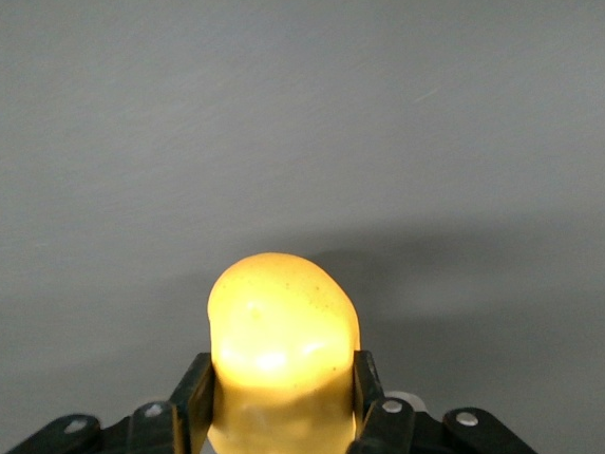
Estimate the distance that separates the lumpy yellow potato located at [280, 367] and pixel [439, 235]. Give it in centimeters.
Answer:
12.8cm
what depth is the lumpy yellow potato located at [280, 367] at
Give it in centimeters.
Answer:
13.2cm
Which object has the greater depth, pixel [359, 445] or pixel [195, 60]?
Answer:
pixel [195, 60]
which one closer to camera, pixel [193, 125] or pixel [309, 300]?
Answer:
pixel [309, 300]
